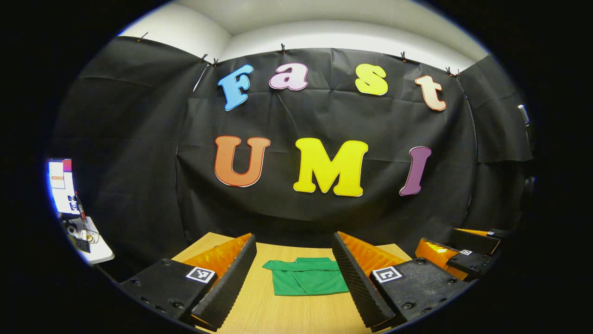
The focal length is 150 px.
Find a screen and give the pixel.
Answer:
(60,185)

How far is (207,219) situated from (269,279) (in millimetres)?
487

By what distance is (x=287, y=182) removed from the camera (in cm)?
62.1

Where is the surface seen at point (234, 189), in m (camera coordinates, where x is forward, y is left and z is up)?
(0.624, 0.282, -0.109)

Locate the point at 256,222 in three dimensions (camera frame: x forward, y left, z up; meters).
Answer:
(0.638, 0.189, -0.289)

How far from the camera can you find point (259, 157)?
621 mm

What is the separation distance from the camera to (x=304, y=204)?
62.7 centimetres

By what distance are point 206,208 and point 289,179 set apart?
0.472 metres

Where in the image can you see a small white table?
[101, 252]

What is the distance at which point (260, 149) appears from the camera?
2.028ft

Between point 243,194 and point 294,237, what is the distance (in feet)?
1.093

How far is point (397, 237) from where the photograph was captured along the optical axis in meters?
0.627

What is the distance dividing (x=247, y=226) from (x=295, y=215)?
24.8 centimetres

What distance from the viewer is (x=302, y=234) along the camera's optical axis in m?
0.641

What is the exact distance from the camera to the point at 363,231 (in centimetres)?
61.9

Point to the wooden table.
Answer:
(287,315)

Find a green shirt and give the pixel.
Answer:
[306, 277]

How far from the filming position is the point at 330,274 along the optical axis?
41.2 centimetres
